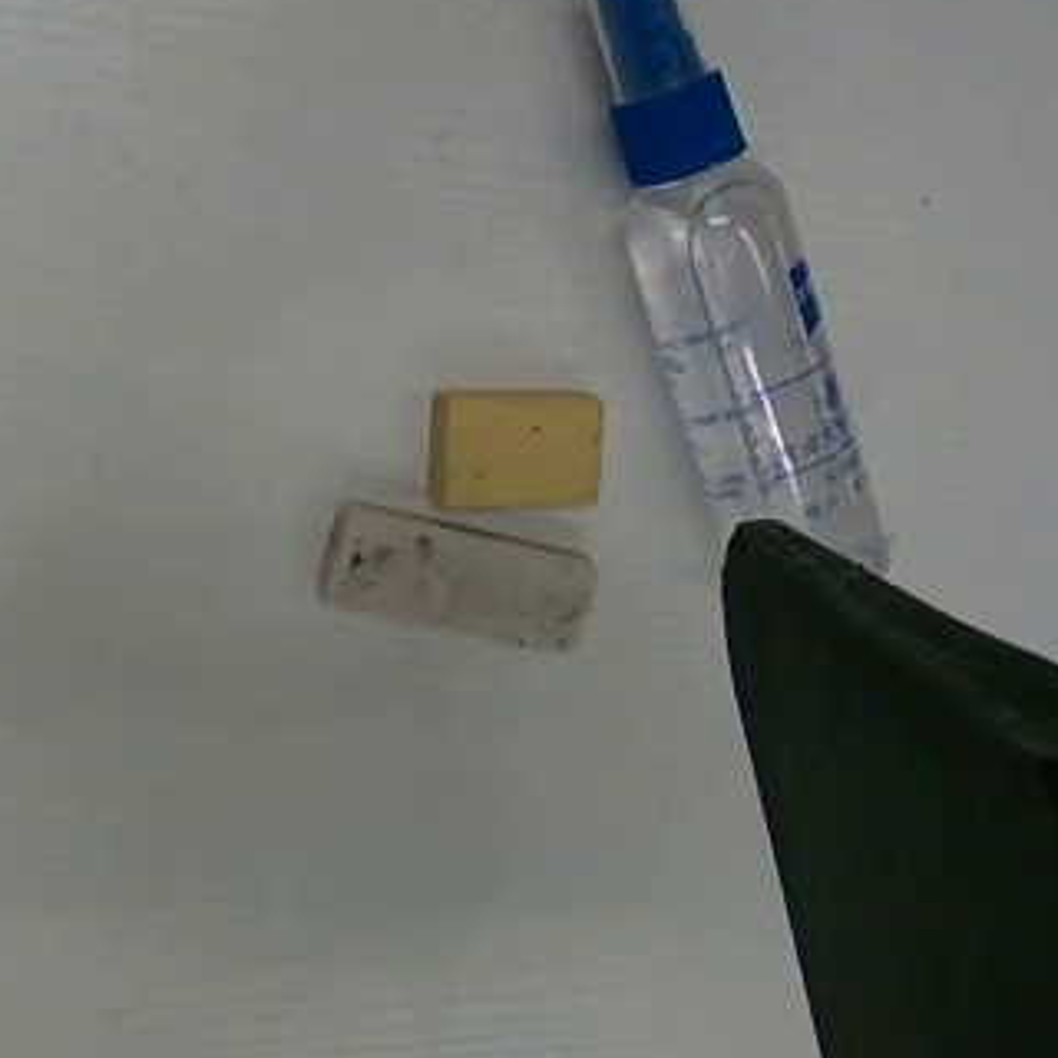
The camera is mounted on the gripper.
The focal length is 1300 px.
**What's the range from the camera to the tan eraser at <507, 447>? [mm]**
approximately 252 mm

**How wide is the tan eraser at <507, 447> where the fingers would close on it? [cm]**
approximately 2.3 cm

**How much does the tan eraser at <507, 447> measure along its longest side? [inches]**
approximately 1.3 in

